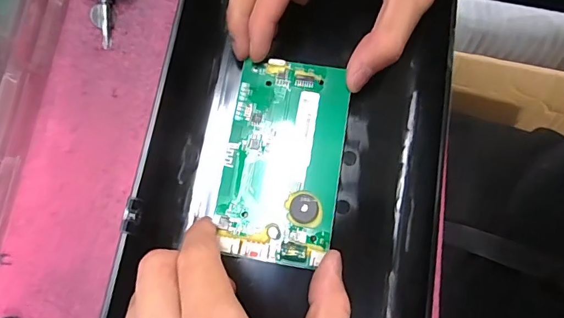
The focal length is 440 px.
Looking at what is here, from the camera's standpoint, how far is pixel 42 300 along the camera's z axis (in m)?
0.224

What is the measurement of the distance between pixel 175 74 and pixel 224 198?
11.6cm

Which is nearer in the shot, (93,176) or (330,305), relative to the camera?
(330,305)

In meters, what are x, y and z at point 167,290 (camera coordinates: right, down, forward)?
(-0.044, 0.050, 0.169)

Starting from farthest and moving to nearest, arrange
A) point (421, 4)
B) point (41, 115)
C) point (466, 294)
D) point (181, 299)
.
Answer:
point (466, 294) > point (41, 115) > point (421, 4) > point (181, 299)

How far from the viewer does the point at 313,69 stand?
23.9 cm

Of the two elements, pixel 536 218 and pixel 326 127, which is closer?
pixel 326 127

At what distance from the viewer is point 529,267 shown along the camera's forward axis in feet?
1.293

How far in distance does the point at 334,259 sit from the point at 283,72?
103 millimetres

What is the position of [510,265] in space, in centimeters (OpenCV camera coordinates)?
(20.7, 9.6, 40.0)

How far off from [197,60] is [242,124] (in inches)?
3.75

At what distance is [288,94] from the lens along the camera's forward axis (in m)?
0.238

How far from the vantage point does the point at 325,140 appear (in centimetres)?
23.4

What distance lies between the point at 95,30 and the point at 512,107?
49.0cm

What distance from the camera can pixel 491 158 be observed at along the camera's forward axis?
45.2 centimetres

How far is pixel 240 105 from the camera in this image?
0.238m

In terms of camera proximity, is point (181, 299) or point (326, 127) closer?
point (181, 299)

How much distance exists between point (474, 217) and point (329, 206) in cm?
26.5

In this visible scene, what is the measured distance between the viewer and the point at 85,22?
10.28 inches

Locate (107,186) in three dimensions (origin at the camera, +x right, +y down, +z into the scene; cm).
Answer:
(-9.4, 1.5, 23.8)

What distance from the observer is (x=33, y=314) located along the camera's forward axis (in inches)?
8.74

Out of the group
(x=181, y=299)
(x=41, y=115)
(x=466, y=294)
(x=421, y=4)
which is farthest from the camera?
(x=466, y=294)

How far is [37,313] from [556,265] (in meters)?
0.399
